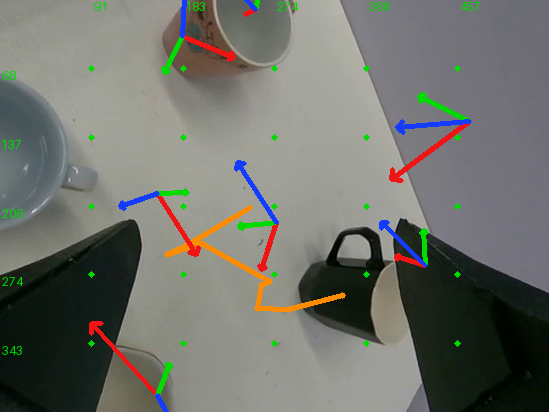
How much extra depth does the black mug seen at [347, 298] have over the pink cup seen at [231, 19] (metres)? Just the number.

0.068

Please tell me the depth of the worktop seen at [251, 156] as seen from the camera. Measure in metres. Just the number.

0.469

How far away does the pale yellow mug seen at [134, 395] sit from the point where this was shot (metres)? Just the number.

0.289

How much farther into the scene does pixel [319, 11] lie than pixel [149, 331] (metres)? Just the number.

0.139

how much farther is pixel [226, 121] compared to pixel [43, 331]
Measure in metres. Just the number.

0.354

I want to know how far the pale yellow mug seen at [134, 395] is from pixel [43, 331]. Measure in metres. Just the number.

0.220

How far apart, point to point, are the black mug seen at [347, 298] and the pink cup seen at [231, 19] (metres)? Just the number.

0.286

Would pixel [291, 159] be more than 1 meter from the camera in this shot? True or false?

False

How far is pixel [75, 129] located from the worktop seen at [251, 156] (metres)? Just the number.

0.177

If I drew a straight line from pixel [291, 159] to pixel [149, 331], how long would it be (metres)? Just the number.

0.233

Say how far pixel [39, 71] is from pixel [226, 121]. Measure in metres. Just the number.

0.173

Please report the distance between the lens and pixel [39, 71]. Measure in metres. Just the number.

0.333

